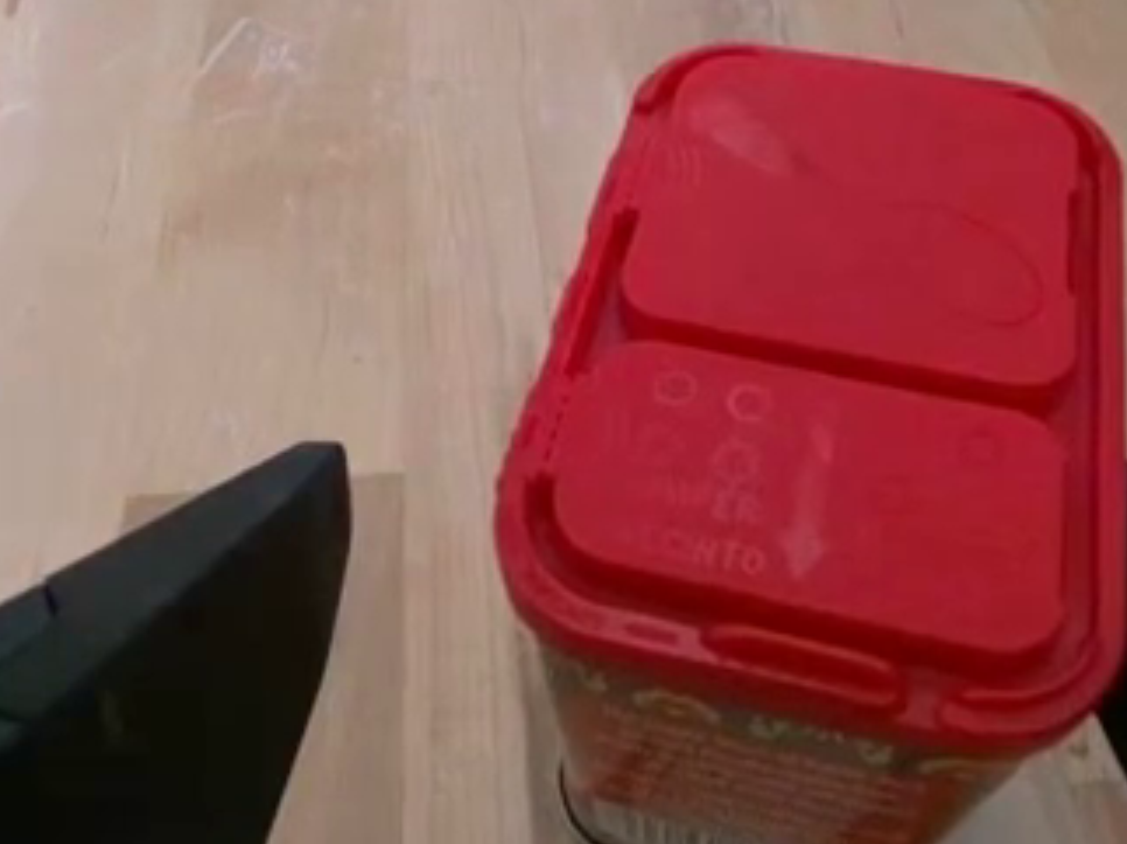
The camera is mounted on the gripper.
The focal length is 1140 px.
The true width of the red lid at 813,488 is 4.4 cm.
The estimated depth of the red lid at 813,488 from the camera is 8.0 cm.
